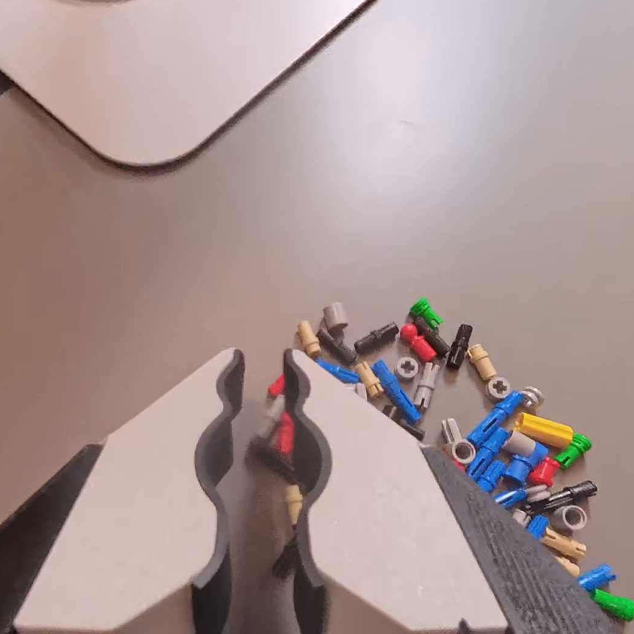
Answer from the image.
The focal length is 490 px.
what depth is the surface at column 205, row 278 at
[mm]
185

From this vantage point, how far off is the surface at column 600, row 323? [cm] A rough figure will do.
19

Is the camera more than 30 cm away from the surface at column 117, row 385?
No.

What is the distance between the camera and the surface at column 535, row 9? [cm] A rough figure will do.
25

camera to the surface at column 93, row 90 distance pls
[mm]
212

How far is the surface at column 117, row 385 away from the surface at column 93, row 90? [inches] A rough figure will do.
5

